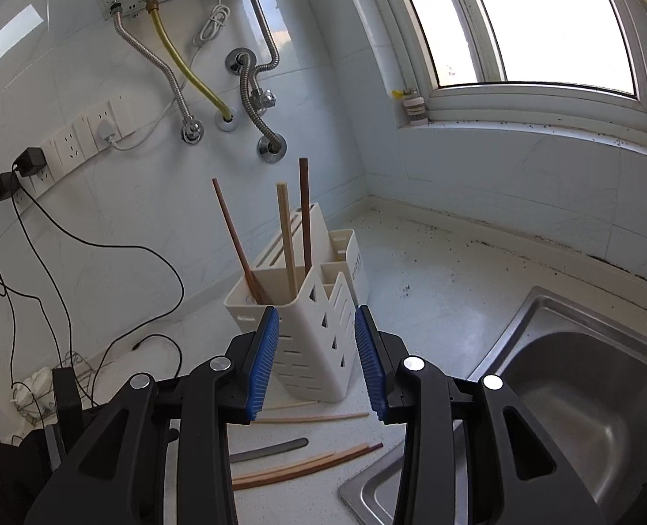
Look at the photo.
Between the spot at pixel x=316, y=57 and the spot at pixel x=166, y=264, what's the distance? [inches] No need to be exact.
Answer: I'd say 23 inches.
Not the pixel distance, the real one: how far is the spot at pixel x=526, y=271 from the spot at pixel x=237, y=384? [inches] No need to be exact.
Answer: I get 18 inches.
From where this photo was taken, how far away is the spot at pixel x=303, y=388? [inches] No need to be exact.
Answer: About 12 inches.
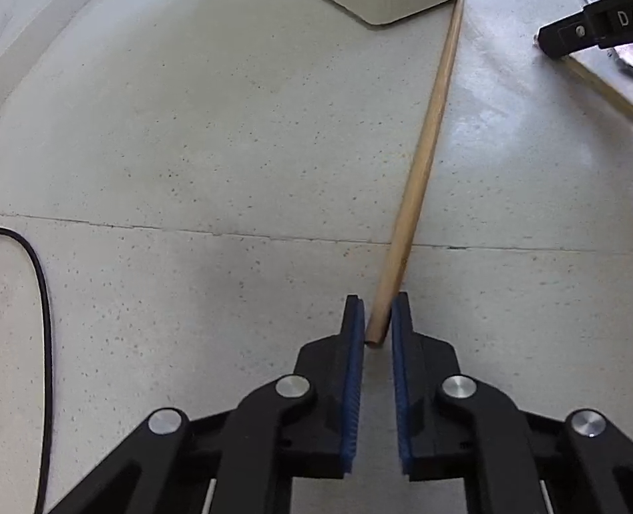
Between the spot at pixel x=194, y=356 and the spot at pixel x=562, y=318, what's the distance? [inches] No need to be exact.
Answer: I'd say 5 inches.
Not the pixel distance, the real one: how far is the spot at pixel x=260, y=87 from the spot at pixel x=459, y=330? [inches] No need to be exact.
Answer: I get 6 inches.
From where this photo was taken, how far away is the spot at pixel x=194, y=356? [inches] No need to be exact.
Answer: About 6 inches.
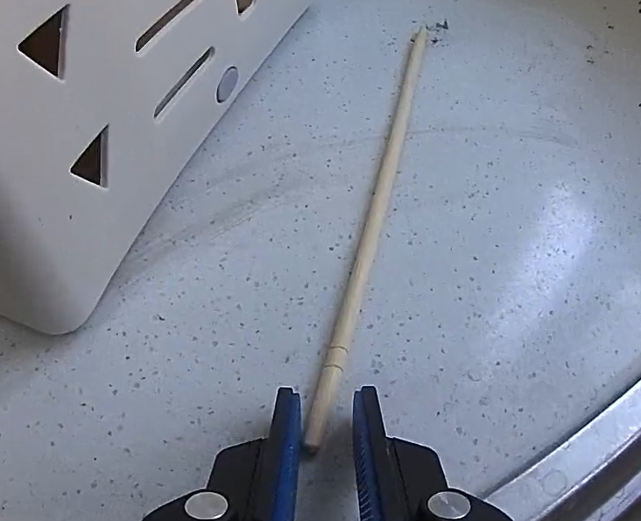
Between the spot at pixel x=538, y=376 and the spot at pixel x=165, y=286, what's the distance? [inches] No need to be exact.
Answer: I'd say 4 inches.
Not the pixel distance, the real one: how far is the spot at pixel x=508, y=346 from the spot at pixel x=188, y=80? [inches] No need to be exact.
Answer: I get 5 inches.
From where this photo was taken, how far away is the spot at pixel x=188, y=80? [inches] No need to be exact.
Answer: About 6 inches.
